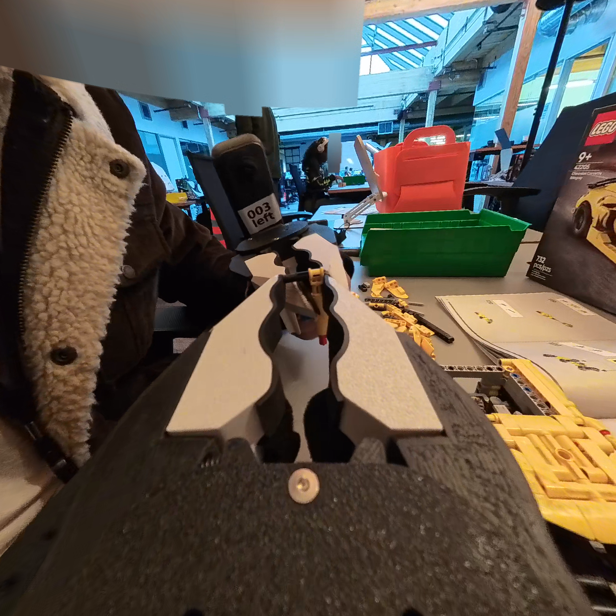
Please identify which of the surface at (455, 509) and the surface at (243, 173) is nearest the camera. Answer in a sentence.
Answer: When the surface at (455, 509) and the surface at (243, 173) are compared by distance to the camera, the closer is the surface at (455, 509).
From where this photo was taken, how far away is the surface at (264, 128)? I need it in inches. Answer in a sentence.
Answer: From the viewpoint of this photo, the surface at (264, 128) is 60.7 in away.
Answer this for the image: the surface at (132, 145) closer to the camera than the surface at (431, 144)?
Answer: yes
